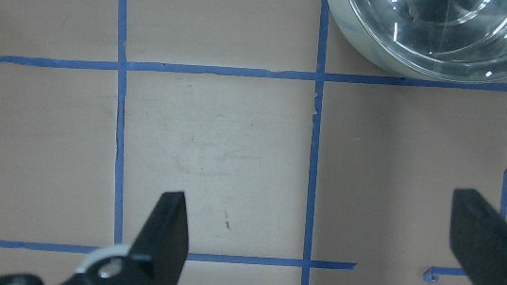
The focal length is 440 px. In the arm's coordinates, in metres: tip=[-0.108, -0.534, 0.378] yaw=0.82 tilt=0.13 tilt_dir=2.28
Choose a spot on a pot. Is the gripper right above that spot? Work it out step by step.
Pot: pixel (449, 5)
Going straight down, the gripper lands at: (299, 102)
Error right in the image ≈ 0.157 m
Error up in the image ≈ 0.106 m
Image right, in the arm's axes = (cos(yaw), sin(yaw)) = (cos(0.82), sin(0.82)) = (0.682, 0.731)
Image up, in the arm's axes = (-sin(yaw), cos(yaw)) = (-0.731, 0.682)
Move = error right · image right + error up · image up = 0.157 · (0.682, 0.731) + 0.106 · (-0.731, 0.682) = (0.030, 0.187) m
Target = tip + move = (-0.108, -0.534) + (0.030, 0.187) = (-0.078, -0.347) m
Length of the move = √(0.030² + 0.187²) = 0.189 m
Lined up (within 0.02 m)? 0.189 ≥ 0.02, so no
